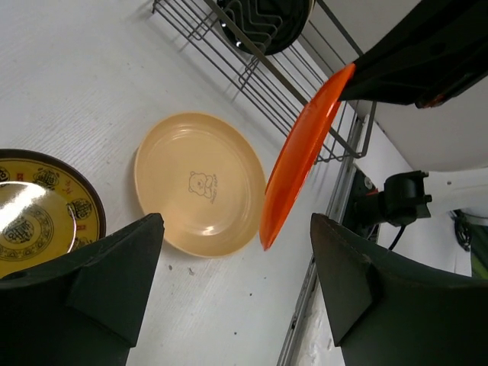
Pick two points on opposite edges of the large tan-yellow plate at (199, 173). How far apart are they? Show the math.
Real span ≈ 19.5 cm
Edges: (156, 126), (247, 242)
Span in the image = √((247 − 156)² + (242 − 126)²) = 147 px
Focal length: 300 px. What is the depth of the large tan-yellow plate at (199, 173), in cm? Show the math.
Distance from the camera = focal length × real span ÷ span in the image = 300 × 19.5 ÷ 147 = 39.8 cm
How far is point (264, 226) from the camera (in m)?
0.186
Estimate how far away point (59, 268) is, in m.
0.081
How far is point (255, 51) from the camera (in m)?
0.394
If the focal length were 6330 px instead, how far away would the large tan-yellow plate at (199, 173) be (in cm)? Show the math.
Distance from the camera = focal length × real span ÷ span in the image = 6330 × 19.5 ÷ 147 = 839.7 cm
